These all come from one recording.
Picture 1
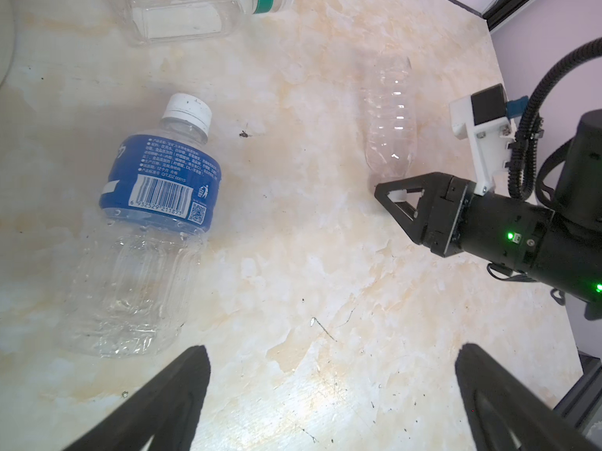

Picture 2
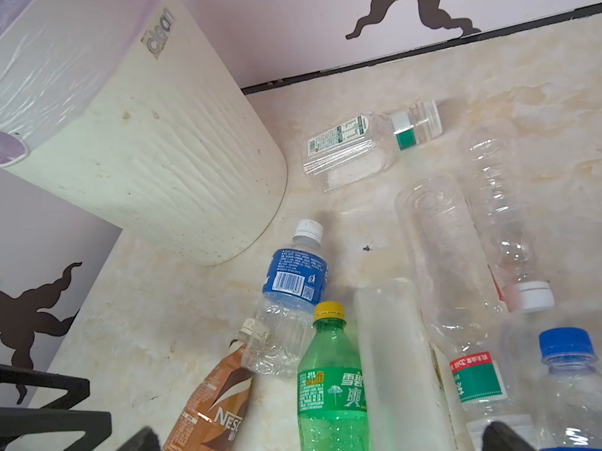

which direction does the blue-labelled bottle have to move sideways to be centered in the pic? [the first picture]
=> Right.
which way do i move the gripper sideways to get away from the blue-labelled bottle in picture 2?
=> Left.
